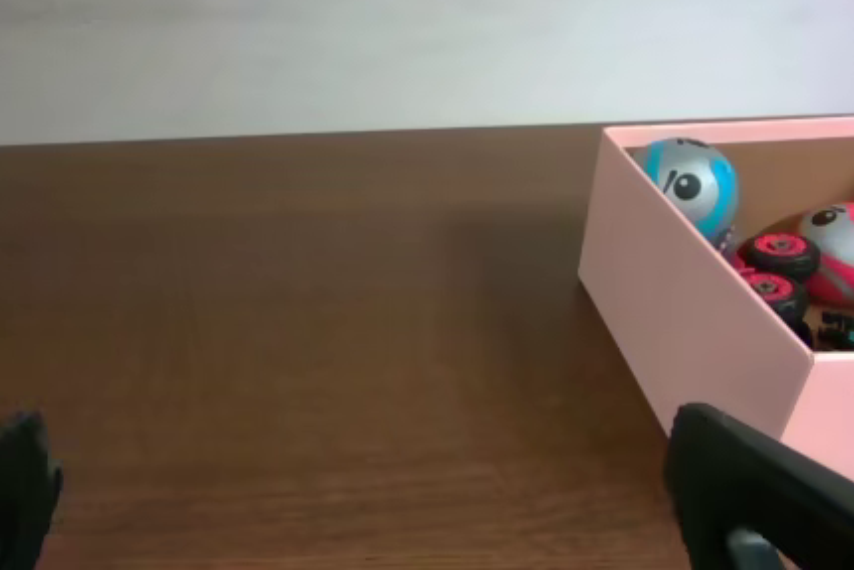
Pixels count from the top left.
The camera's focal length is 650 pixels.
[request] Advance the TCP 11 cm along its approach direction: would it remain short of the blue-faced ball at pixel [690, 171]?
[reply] yes
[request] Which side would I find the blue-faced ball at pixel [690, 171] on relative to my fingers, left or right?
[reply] right
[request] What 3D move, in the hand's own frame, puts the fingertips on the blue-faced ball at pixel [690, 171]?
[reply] right: 16.1 cm, down: 5.0 cm, forward: 22.7 cm
